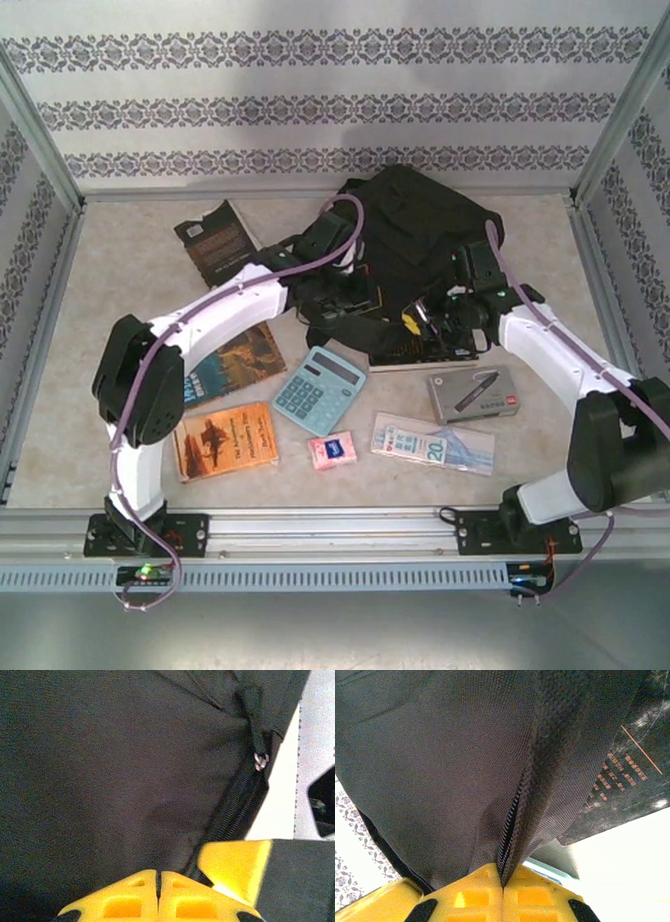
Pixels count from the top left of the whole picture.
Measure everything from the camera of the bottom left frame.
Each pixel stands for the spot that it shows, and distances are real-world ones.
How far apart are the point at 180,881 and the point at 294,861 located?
6.8 centimetres

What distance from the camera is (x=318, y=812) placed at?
18.5 centimetres

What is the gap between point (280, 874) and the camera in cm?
11.9

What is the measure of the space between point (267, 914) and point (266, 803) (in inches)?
13.79

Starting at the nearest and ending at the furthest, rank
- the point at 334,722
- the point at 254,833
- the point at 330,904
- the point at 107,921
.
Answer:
the point at 107,921 → the point at 330,904 → the point at 254,833 → the point at 334,722

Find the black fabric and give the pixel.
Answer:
[85,766]

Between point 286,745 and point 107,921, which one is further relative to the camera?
point 286,745

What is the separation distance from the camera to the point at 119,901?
0.07m

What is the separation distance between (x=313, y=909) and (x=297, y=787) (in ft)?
1.73

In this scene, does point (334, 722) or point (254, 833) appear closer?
point (254, 833)

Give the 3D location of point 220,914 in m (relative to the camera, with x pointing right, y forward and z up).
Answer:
(0.013, 0.064, -0.030)

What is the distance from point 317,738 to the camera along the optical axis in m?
0.53

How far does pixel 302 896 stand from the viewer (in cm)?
11.4

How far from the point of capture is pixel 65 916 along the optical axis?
6.0 cm

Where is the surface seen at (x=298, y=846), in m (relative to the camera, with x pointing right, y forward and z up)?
(0.063, 0.123, -0.024)

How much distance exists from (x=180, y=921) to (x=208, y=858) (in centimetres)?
8.5

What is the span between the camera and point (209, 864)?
0.462 ft

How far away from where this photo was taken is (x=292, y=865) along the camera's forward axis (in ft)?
0.39
